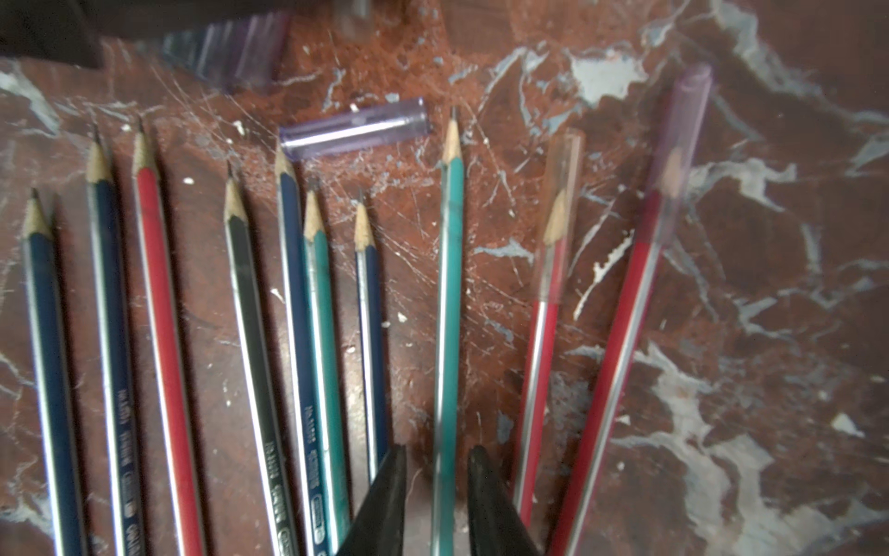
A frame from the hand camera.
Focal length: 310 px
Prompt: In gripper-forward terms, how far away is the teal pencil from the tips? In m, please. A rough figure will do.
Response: To be level with the teal pencil, the gripper must still advance 0.02 meters.

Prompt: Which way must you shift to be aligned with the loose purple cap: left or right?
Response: The side of the gripper that the loose purple cap is on is the left.

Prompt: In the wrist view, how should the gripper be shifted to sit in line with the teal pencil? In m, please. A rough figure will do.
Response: Getting the TCP in line with the teal pencil takes 0.00 meters right and 0.04 meters up.

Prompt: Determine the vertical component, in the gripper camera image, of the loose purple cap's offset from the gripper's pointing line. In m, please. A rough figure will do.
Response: In the eye-in-hand camera, the up/down gap between the gripper's aim and the loose purple cap is 0.08 meters up.

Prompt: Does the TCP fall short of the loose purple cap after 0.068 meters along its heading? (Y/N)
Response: N.

